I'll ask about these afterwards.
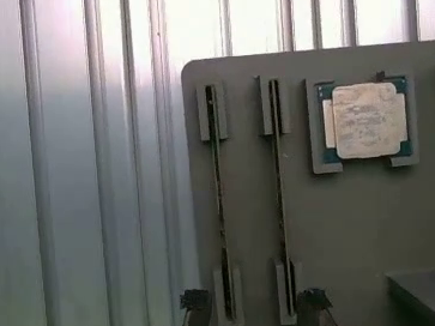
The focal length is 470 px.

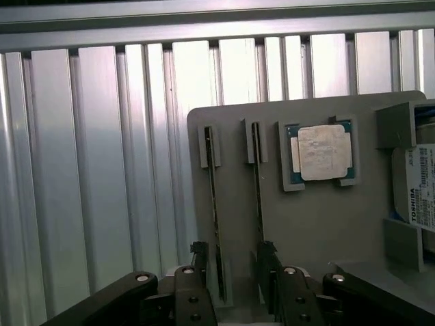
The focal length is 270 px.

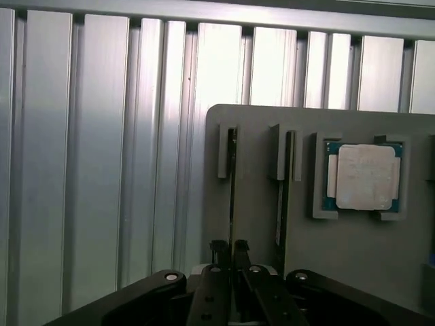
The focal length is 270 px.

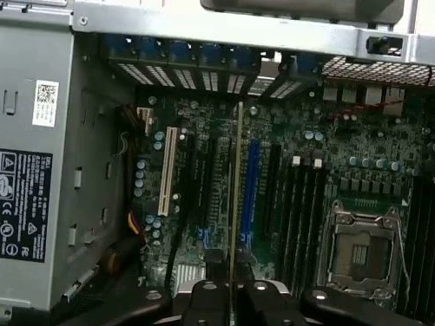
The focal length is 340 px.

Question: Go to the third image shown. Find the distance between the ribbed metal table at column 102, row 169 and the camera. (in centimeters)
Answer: 19.0 centimetres, roughly.

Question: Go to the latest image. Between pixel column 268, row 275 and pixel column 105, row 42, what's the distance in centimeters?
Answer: Somewhere around 25.9 centimetres.

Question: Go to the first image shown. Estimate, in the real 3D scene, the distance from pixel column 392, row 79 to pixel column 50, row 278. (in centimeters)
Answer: 24.3 centimetres or so.

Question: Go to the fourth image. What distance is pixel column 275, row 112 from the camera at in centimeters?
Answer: Approximately 33.9 centimetres.

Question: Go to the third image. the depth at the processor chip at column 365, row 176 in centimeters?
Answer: About 17.5 centimetres.

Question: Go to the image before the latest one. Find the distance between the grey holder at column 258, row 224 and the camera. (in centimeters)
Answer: It's about 18.7 centimetres away.

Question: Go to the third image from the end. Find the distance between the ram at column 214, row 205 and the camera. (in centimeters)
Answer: Close to 22.1 centimetres.

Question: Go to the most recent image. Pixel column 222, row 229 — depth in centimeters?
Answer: Pixel column 222, row 229 sits about 34.5 centimetres away.

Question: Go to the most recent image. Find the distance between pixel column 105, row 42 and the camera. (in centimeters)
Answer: Close to 22.6 centimetres.

